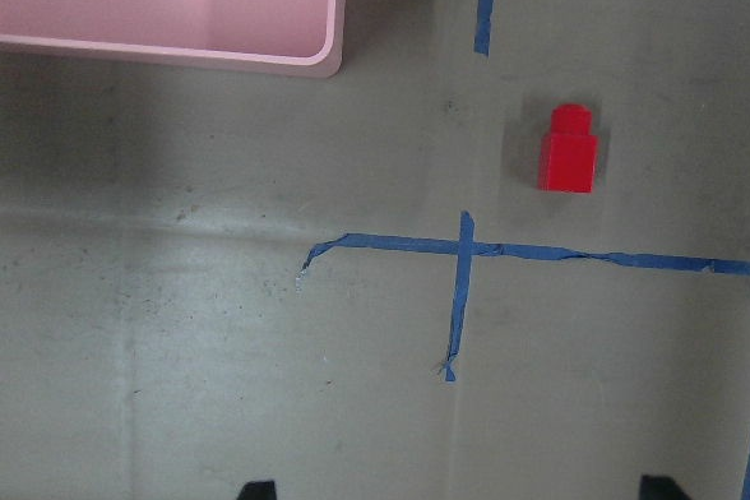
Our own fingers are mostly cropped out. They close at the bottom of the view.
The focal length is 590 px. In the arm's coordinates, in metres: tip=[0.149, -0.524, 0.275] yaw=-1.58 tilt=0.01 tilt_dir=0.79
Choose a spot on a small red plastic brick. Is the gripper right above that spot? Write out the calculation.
Small red plastic brick: pixel (568, 147)
Going straight down, the gripper lands at: (431, 316)
Offset right in the image ~ 0.092 m
Offset up in the image ~ 0.117 m
Image right, in the arm's axes = (cos(yaw), sin(yaw)) = (cos(-1.58), sin(-1.58)) = (-0.009, -1.000)
Image up, in the arm's axes = (-sin(yaw), cos(yaw)) = (1.000, -0.009)
Move = offset right * image right + offset up * image up = 0.092 * (-0.009, -1.000) + 0.117 * (1.000, -0.009) = (0.116, -0.093) m
Target = tip + move = (0.149, -0.524) + (0.116, -0.093) = (0.265, -0.617) m
Distance to move = sqrt(0.116**2 + (-0.093)**2) = 0.149 m
Lined up (within 0.02 m)? 0.149 >= 0.02, so no
